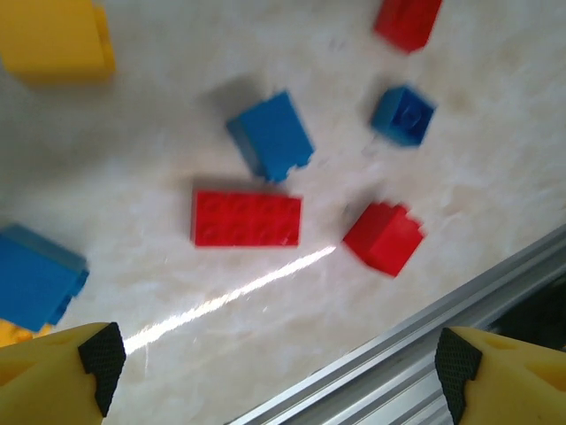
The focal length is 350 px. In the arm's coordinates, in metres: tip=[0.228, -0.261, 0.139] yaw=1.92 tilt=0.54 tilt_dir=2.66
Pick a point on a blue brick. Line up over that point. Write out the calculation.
Blue brick: pixel (270, 136)
Spot straight below the gripper: (193, 253)
Offset right in the picture ~ 0.036 m
Offset up in the picture ~ 0.068 m
Picture right, in the arm's axes = (cos(yaw), sin(yaw)) = (cos(1.92), sin(1.92)) = (-0.342, 0.940)
Picture up, in the arm's axes = (-sin(yaw), cos(yaw)) = (-0.940, -0.342)
Move = offset right * picture right + offset up * picture up = 0.036 * (-0.342, 0.940) + 0.068 * (-0.940, -0.342) = (-0.076, 0.011) m
Goal = tip + move = (0.228, -0.261) + (-0.076, 0.011) = (0.152, -0.250) m
Length of the move = sqrt((-0.076)**2 + 0.011**2) = 0.077 m
Lined up to begin with (within 0.02 m)? 0.077 >= 0.02, so no
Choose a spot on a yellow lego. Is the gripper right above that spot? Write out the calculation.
Yellow lego: pixel (54, 40)
Spot straight below the gripper: (193, 253)
Offset right in the picture ~ -0.063 m
Offset up in the picture ~ 0.103 m
Picture right, in the arm's axes = (cos(yaw), sin(yaw)) = (cos(1.92), sin(1.92)) = (-0.342, 0.940)
Picture up, in the arm's axes = (-sin(yaw), cos(yaw)) = (-0.940, -0.342)
Move = offset right * picture right + offset up * picture up = -0.063 * (-0.342, 0.940) + 0.103 * (-0.940, -0.342) = (-0.075, -0.094) m
Goal = tip + move = (0.228, -0.261) + (-0.075, -0.094) = (0.153, -0.355) m
Length of the move = sqrt((-0.075)**2 + (-0.094)**2) = 0.120 m
Lined up (within 0.02 m)? 0.120 >= 0.02, so no
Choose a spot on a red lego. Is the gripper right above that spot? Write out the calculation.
Red lego: pixel (384, 236)
Spot straight below the gripper: (193, 253)
Offset right in the picture ~ 0.115 m
Offset up in the picture ~ 0.008 m
Picture right, in the arm's axes = (cos(yaw), sin(yaw)) = (cos(1.92), sin(1.92)) = (-0.342, 0.940)
Picture up, in the arm's axes = (-sin(yaw), cos(yaw)) = (-0.940, -0.342)
Move = offset right * picture right + offset up * picture up = 0.115 * (-0.342, 0.940) + 0.008 * (-0.940, -0.342) = (-0.047, 0.105) m
Goal = tip + move = (0.228, -0.261) + (-0.047, 0.105) = (0.181, -0.156) m
Length of the move = sqrt((-0.047)**2 + 0.105**2) = 0.115 m
Lined up (within 0.02 m)? 0.115 >= 0.02, so no
